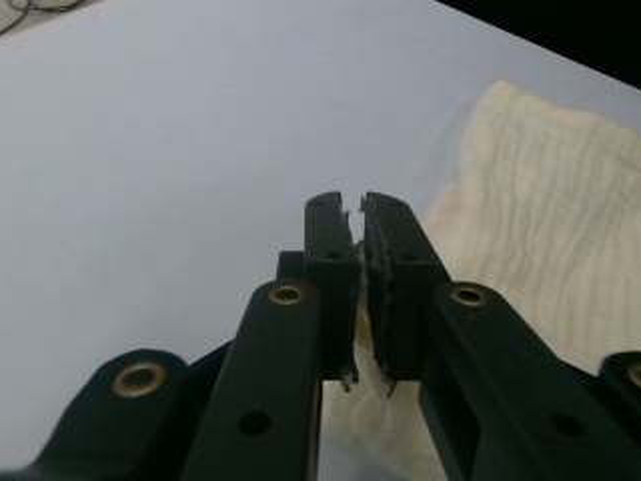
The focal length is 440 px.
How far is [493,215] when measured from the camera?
211 millimetres

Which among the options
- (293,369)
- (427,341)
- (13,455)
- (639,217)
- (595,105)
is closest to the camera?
(293,369)

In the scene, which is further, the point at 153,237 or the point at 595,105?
the point at 595,105

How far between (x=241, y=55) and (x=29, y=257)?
175mm

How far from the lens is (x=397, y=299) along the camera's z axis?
8.2 cm

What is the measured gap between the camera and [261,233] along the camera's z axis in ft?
0.652

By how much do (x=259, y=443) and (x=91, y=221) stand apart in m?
0.182

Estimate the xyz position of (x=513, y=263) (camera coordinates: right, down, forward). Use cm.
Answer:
(8.7, 1.0, 19.5)

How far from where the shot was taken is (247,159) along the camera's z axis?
8.91 inches

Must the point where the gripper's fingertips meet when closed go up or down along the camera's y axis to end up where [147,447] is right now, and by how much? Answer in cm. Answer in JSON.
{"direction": "down", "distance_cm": 1.8}

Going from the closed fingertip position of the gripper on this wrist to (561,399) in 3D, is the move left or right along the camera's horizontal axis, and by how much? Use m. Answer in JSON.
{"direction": "right", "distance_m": 0.019}

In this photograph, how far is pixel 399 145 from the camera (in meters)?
0.236

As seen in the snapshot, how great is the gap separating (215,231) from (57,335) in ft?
0.244

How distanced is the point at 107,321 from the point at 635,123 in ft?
0.999

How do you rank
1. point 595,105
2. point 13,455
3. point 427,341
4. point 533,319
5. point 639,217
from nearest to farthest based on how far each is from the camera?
1. point 427,341
2. point 13,455
3. point 533,319
4. point 639,217
5. point 595,105

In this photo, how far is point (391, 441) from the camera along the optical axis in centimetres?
13.8

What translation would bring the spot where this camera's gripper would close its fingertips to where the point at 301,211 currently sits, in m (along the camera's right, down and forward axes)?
(-0.020, -0.020, 0.096)

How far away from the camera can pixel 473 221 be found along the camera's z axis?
8.18 inches

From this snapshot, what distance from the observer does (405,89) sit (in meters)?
0.266

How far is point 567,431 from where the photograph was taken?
0.052 m

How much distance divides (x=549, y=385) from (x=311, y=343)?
0.107ft

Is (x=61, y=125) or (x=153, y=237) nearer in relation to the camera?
(x=153, y=237)

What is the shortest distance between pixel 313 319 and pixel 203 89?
0.225m

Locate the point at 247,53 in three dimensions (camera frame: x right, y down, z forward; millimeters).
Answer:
(-48, -122, 282)

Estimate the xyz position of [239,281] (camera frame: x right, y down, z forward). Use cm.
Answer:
(-3.4, 1.7, 18.4)

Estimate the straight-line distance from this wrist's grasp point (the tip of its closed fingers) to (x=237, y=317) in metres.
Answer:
0.080
